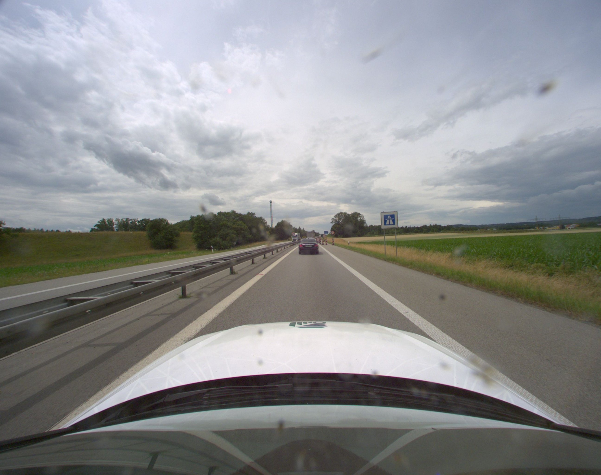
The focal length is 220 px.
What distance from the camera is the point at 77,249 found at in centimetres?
7237

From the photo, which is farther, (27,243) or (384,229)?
(27,243)

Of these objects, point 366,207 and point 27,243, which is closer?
point 366,207

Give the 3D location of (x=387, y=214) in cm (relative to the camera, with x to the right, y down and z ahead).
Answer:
(635, -167, 1728)

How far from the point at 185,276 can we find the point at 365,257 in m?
12.6

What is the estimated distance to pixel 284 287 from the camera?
665cm

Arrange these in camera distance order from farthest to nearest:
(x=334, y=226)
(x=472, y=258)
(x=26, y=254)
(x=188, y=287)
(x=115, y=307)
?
(x=26, y=254) > (x=334, y=226) > (x=472, y=258) > (x=188, y=287) > (x=115, y=307)

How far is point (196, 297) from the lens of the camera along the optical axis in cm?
600

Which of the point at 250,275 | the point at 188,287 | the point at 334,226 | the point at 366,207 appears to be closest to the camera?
the point at 188,287

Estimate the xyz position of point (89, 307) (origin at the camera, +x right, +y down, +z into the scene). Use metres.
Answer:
(-2.96, 0.97, 3.09)

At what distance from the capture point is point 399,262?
1216cm

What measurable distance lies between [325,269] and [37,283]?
39.8 ft

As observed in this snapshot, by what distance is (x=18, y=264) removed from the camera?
5840 centimetres

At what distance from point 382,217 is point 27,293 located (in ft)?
60.2

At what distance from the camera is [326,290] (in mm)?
6314

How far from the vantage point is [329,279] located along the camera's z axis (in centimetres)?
793

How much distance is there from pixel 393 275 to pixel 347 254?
10126 mm

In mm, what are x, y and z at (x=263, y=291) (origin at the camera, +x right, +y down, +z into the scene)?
(-1188, 1575, 6525)

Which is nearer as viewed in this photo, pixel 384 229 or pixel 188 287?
pixel 188 287

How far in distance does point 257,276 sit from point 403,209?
12.0 meters

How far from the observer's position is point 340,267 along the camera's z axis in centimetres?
1101

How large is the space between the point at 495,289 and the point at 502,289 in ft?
0.81

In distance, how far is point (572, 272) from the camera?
1188 centimetres
